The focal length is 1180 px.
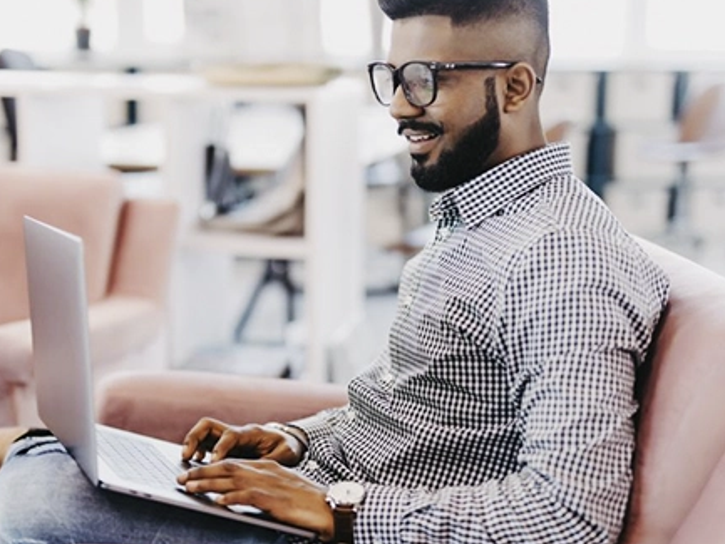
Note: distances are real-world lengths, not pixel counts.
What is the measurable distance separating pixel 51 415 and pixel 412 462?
49 cm

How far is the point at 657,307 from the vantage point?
139 centimetres

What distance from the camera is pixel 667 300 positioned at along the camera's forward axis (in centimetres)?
143

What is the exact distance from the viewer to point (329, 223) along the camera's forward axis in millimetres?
3199

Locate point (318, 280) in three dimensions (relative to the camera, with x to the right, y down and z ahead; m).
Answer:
(-0.12, 0.02, 3.14)

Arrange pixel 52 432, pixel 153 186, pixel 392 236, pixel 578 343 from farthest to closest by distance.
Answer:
1. pixel 392 236
2. pixel 153 186
3. pixel 52 432
4. pixel 578 343

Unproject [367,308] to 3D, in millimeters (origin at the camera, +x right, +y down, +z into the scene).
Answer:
(23, 167, 5347)

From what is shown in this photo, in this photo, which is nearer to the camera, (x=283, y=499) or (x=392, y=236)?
(x=283, y=499)

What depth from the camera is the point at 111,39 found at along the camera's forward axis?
7331mm

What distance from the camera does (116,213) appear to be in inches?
108

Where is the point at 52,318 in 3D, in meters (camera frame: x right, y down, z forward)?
(-0.39, 0.06, 1.50)

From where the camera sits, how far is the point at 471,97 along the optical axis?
1478 millimetres

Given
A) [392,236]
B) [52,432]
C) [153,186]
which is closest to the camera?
[52,432]

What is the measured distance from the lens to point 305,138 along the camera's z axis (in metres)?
3.10

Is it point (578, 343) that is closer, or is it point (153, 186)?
point (578, 343)

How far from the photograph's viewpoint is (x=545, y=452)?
1.26 m

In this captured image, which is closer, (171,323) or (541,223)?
(541,223)

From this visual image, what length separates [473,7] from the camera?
1.47 metres

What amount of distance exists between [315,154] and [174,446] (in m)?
1.50

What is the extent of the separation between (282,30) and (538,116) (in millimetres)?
1951

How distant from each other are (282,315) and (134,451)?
11.9 ft

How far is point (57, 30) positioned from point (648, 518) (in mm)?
6720

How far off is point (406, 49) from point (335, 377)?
1.91 meters
